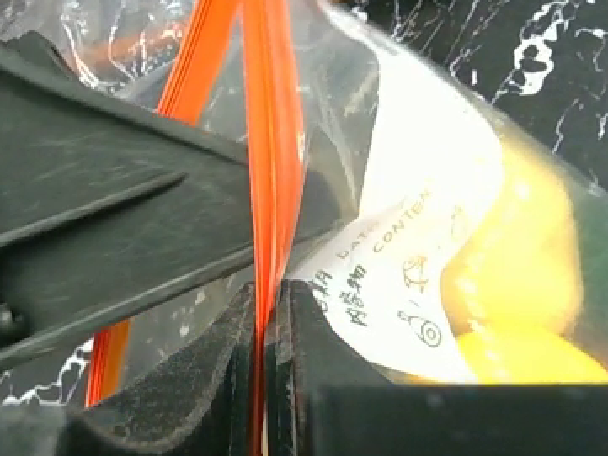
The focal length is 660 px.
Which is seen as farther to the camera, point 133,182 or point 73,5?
point 73,5

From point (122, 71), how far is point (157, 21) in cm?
4.5

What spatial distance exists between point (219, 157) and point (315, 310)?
0.044 metres

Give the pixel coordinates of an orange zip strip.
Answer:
(253, 63)

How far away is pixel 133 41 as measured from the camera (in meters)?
0.478

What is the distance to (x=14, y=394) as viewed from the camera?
1.391ft

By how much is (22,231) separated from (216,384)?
0.235 ft

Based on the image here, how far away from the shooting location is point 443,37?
43.0cm

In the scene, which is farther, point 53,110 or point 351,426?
point 53,110

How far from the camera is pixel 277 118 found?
0.140 meters

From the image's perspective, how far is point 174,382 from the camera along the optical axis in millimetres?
86

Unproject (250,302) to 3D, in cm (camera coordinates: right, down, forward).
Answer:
(-1.1, 1.5, 13.2)

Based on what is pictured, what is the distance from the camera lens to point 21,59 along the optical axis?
13.4 centimetres

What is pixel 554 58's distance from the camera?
1.310ft

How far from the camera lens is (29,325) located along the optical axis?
140 mm

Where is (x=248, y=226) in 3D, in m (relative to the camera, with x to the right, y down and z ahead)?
(-0.012, 0.000, 0.145)

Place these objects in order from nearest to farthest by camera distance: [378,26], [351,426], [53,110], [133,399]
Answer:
[351,426], [133,399], [53,110], [378,26]

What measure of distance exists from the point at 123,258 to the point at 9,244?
23 mm
